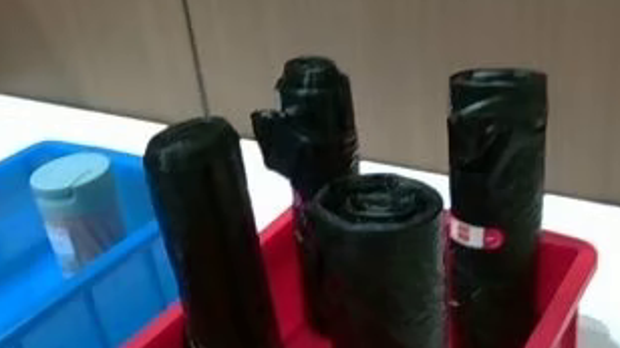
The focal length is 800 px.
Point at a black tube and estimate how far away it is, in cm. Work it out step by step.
Pixel: (194, 167)
Endpoints: (180, 292), (265, 274)
Span in pixels = √((265 - 180)² + (292 - 274)²) = 87 px
Real span ≈ 3.8 cm
Depth = focal length · real span / span in pixels = 800 · 3.8 / 87 = 34.9 cm
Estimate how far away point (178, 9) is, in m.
0.690
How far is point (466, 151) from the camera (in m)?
0.360
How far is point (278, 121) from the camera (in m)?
0.404
